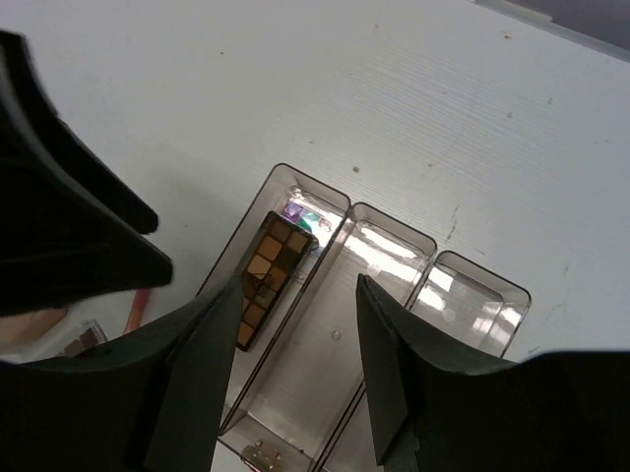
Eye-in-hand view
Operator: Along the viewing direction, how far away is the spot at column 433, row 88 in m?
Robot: ~0.393 m.
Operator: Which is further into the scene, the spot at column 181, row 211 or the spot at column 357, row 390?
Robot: The spot at column 181, row 211.
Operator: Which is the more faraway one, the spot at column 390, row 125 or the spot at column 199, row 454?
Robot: The spot at column 390, row 125.
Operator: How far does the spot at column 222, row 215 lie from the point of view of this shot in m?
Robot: ~0.405 m.
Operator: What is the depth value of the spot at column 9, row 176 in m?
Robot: ~0.145 m.
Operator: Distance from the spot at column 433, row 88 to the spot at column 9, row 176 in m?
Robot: ~0.368 m.
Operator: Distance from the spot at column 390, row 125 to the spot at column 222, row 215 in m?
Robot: ~0.197 m.
